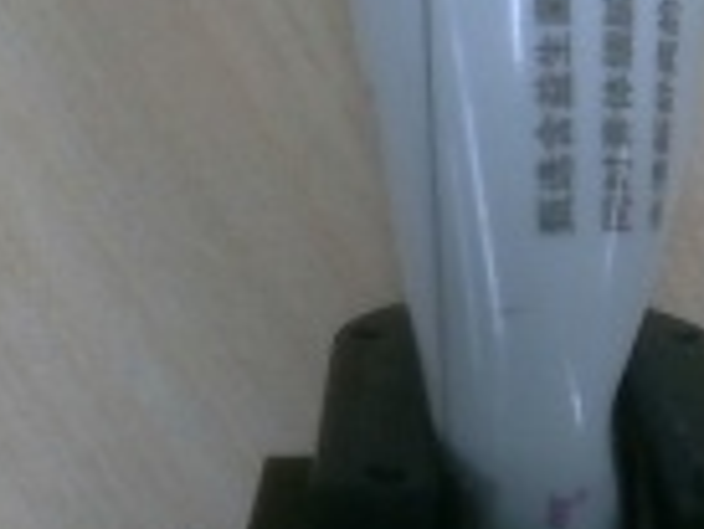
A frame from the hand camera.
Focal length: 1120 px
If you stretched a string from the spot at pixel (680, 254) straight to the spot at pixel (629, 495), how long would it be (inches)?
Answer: around 1.4 in
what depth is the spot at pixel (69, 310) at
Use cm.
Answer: around 11.6 cm
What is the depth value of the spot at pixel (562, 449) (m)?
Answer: around 0.078 m
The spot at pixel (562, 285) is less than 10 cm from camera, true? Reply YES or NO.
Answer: YES
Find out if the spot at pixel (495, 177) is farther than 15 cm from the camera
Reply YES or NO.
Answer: NO
